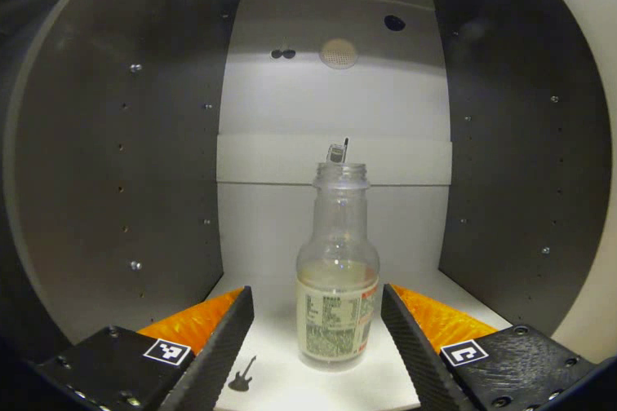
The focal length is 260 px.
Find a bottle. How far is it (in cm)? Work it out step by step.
Pixel: (337, 260)
Opposite edges: (296, 265), (379, 265)
Size in the image = 379 - 296 = 83 px
Actual size ≈ 5.6 cm
Distance = focal length · actual size / size in the image = 260 · 5.6 / 83 = 17.5 cm
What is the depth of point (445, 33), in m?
0.351
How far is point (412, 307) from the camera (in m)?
0.114
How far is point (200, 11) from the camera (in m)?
0.214
